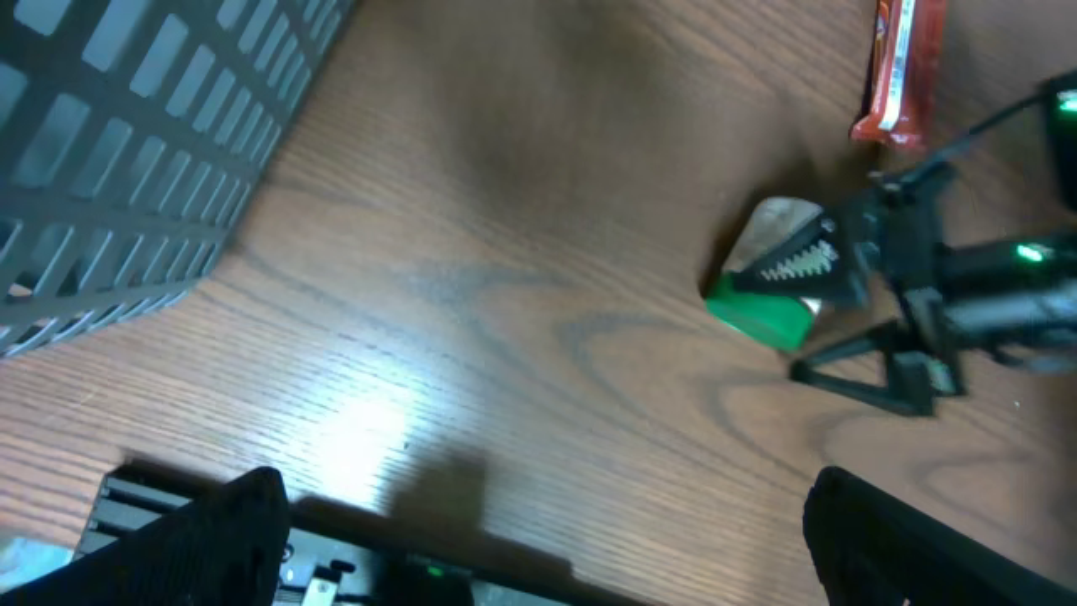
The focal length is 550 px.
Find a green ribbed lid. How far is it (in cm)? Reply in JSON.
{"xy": [771, 318], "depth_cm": 33.7}
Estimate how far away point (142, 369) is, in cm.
34.0
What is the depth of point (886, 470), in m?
0.427
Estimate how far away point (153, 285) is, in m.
0.250
